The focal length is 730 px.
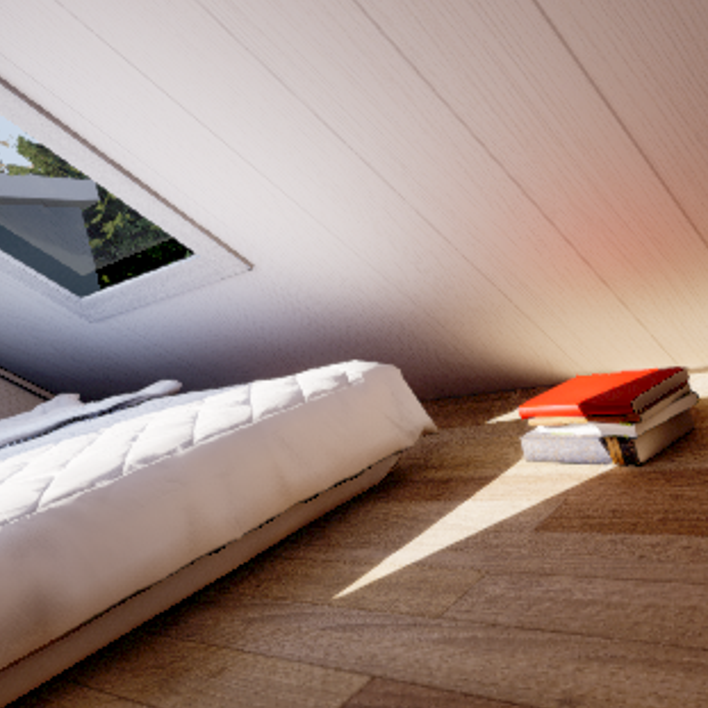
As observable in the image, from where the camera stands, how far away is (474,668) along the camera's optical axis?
78 cm

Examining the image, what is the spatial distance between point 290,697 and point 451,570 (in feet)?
0.93

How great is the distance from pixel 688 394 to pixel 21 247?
2.91 metres

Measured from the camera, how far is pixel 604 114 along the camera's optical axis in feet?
3.66

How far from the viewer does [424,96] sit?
46.7 inches

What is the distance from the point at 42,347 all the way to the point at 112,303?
69 cm

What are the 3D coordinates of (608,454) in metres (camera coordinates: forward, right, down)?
(1.23, 0.43, 0.16)

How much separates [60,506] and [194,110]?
75 cm

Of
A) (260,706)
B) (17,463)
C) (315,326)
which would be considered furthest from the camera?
(315,326)

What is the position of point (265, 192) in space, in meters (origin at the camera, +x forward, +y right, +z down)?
(1.56, -0.19, -0.36)

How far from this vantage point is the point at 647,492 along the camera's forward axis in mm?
1078

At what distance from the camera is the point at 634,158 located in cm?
118

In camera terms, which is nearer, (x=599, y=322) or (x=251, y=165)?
(x=251, y=165)

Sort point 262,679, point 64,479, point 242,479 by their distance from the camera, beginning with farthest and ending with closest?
1. point 242,479
2. point 64,479
3. point 262,679

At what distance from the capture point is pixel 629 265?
4.75 feet

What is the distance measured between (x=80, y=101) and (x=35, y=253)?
6.70 ft

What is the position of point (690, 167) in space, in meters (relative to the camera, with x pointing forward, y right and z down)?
(1.17, 0.57, -0.32)

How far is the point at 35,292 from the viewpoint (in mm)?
2360

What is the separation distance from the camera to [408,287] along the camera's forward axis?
1752mm

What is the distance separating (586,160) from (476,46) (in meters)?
0.30

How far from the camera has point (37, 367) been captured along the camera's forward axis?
9.89 feet

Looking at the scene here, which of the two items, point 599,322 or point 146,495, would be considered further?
point 599,322

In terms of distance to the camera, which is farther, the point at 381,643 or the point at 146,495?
the point at 146,495
